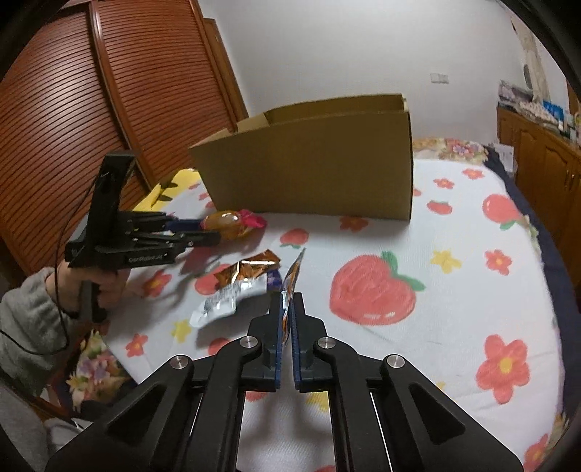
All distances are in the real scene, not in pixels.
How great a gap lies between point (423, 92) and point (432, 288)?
2092 millimetres

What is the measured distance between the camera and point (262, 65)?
170.8cm

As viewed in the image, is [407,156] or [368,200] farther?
[368,200]

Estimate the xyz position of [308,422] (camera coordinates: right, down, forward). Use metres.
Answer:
(0.015, 0.115, 0.106)

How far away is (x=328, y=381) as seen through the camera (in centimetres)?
6.3

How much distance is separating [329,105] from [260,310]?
391 mm

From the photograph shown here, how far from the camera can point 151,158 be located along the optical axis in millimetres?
793

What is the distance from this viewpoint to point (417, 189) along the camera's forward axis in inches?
10.61

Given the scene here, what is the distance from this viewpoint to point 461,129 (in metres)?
1.379

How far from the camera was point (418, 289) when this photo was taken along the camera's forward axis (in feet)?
0.522

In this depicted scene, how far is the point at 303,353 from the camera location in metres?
0.075

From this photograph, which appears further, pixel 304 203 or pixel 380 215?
pixel 304 203

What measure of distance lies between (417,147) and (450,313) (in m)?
1.217

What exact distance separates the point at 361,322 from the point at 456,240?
13.7cm

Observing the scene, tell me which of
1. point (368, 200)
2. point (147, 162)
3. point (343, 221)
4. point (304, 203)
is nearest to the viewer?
point (368, 200)

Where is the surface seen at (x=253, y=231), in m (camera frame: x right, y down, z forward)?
(-0.041, -0.012, 0.294)

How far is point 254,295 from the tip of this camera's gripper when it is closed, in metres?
0.083

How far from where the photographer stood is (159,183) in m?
0.774

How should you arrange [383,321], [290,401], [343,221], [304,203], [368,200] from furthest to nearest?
1. [304,203]
2. [343,221]
3. [368,200]
4. [383,321]
5. [290,401]

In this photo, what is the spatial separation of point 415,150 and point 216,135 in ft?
3.641

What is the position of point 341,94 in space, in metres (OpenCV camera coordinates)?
(0.521, -1.339, 1.688)

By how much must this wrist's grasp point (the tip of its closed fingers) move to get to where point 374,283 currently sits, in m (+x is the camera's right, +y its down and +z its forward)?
(0.076, 0.001, 0.050)

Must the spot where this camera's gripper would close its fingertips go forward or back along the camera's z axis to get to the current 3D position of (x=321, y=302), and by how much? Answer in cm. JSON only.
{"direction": "forward", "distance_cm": 5.0}

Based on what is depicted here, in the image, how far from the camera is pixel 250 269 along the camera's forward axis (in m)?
0.216

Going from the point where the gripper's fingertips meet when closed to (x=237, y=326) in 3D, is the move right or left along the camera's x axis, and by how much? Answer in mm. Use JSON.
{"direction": "left", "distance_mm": 42}

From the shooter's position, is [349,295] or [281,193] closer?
[349,295]

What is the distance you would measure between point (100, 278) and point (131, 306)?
87 millimetres
